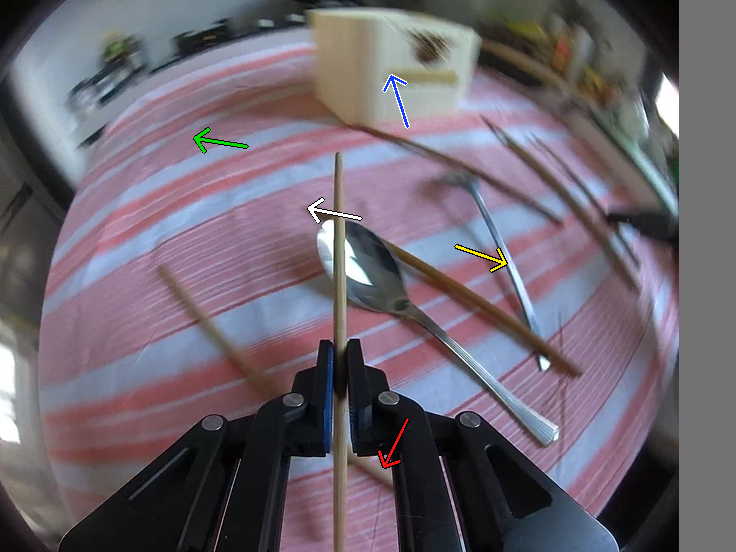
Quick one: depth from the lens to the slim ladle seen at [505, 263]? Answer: 0.166 m
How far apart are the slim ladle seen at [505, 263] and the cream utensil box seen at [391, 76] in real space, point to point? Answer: 0.197 m
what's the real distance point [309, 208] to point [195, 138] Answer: 0.207 m
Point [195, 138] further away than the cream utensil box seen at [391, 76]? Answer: yes
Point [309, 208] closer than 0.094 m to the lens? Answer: no
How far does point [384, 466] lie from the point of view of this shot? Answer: 0.113 m
